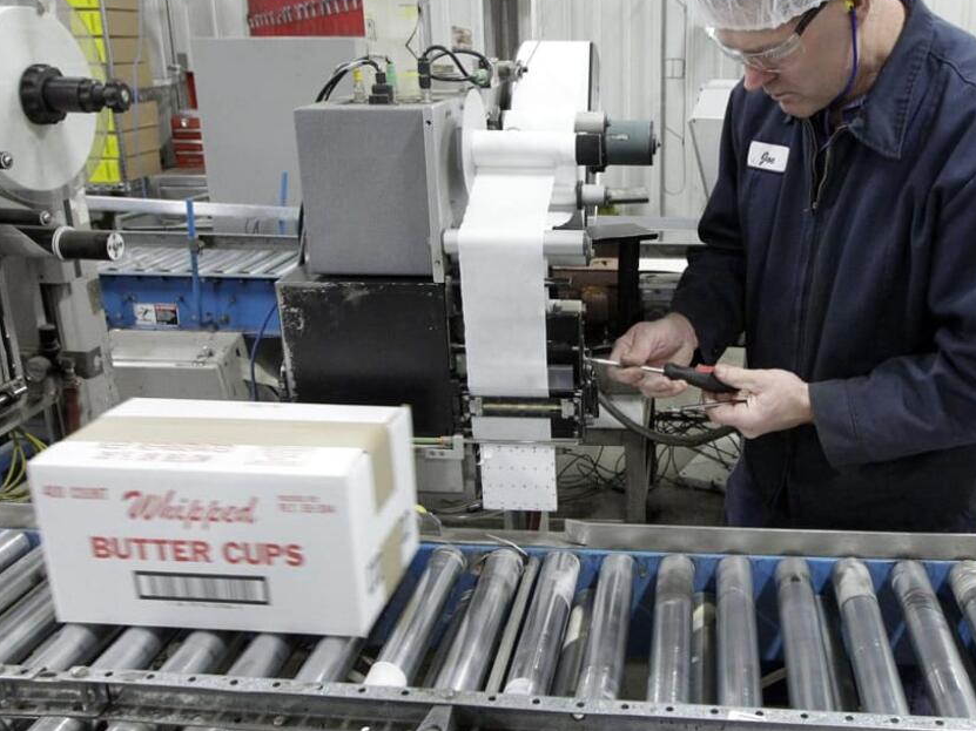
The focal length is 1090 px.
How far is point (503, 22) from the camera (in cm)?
182.7
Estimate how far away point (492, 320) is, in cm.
114.7
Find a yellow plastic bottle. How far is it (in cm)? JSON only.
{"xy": [392, 15], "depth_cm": 128.3}
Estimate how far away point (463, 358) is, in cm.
119.4
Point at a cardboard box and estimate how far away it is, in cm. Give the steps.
Position in the image: (228, 514)
Edges: (38, 520), (412, 512)
Apparent size = √((412 − 38)² + (520 − 512)²) = 374 px
True size ≈ 36.3 cm
Depth = focal length × true size / apparent size = 1090 × 36.3 / 374 = 105.8 cm
